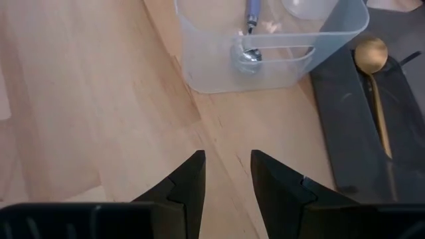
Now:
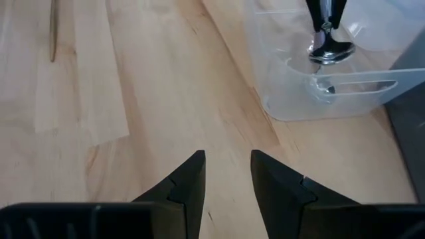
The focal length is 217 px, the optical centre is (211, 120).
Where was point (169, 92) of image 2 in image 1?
[69, 62]
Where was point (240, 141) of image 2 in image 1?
[156, 118]
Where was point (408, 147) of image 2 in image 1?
[326, 116]
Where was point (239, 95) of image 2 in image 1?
[158, 66]
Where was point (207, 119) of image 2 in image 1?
[118, 94]
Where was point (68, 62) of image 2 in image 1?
out of view
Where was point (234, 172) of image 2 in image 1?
[148, 154]
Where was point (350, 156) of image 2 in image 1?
[274, 128]
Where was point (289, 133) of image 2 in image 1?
[213, 106]
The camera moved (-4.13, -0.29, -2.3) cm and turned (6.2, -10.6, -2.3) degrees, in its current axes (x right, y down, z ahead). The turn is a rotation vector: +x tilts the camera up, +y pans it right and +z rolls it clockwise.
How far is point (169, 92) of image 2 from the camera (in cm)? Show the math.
Match in image 1: (69, 62)
Lens distortion: small
Without the rotation = (69, 62) rotated by (-6.2, 10.6, 2.3) degrees = (125, 86)
Disparity in x = 125 − 169 = -44 px
Pixels from centre = 125 − 211 = -86 px
Depth = (focal length × move right − pixels from centre × move ahead) ÷ disparity = (217 × (-4.13) − (-86) × (-2.3)) ÷ (-44) = (-896.21 − 197.8) ÷ (-44) = -1094.01 ÷ (-44) = 24.9 cm
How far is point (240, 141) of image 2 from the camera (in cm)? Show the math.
Match in image 1: (156, 118)
Lens distortion: small
Without the rotation = (156, 118) rotated by (-6.2, 10.6, 2.3) degrees = (197, 140)
Disparity in x = 197 − 240 = -43 px
Pixels from centre = 197 − 211 = -14 px
Depth = (focal length × move right − pixels from centre × move ahead) ÷ disparity = (217 × (-4.13) − (-14) × (-2.3)) ÷ (-43) = (-896.21 − 32.2) ÷ (-43) = -928.41 ÷ (-43) = 21.6 cm
